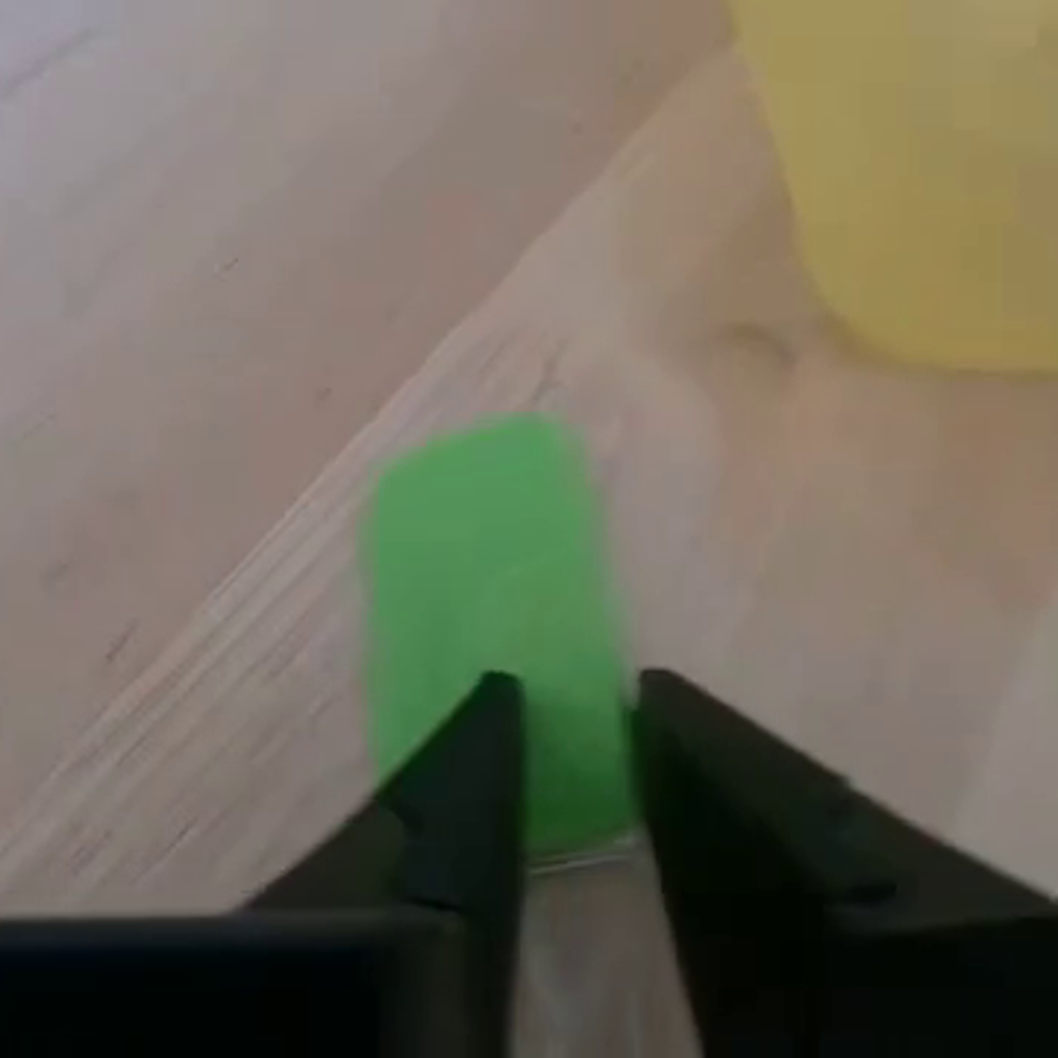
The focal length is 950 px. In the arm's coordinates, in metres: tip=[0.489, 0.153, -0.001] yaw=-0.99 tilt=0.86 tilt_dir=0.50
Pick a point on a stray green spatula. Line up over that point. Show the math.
Stray green spatula: at (483, 533)
Where the gripper would land: (569, 706)
Offset right in the picture ≈ -0.010 m
Offset up in the picture ≈ 0.019 m
Picture right, in the arm's axes = (cos(yaw), sin(yaw)) = (cos(-0.99), sin(-0.99)) = (0.549, -0.836)
Picture up, in the arm's axes = (-sin(yaw), cos(yaw)) = (0.836, 0.549)
Move = offset right × picture right + offset up × picture up = -0.010 × (0.549, -0.836) + 0.019 × (0.836, 0.549) = (0.010, 0.019) m
Goal = tip + move = (0.489, 0.153) + (0.010, 0.019) = (0.499, 0.172) m
Length of the move = √(0.010² + 0.019²) = 0.021 m
Lined up before moving (within 0.02 m)? 0.021 ≥ 0.02, so no
